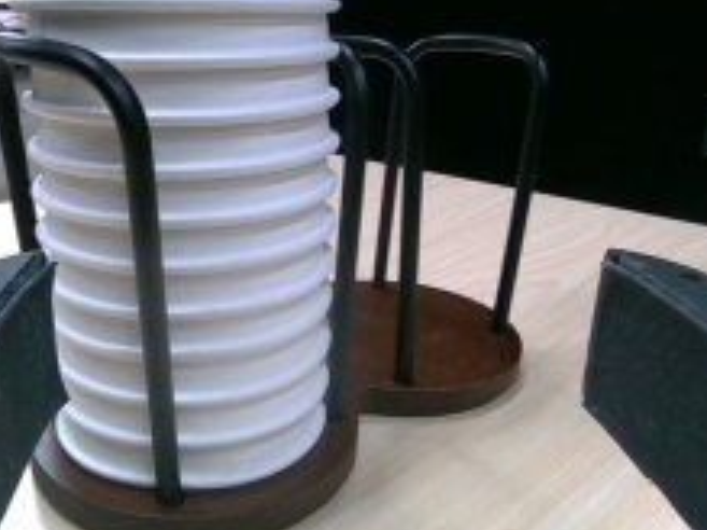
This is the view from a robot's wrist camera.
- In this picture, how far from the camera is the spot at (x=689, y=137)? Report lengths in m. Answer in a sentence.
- Seen from the camera, the spot at (x=689, y=137) lies at a depth of 1.271 m.
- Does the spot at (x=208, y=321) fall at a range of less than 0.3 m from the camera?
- Yes.
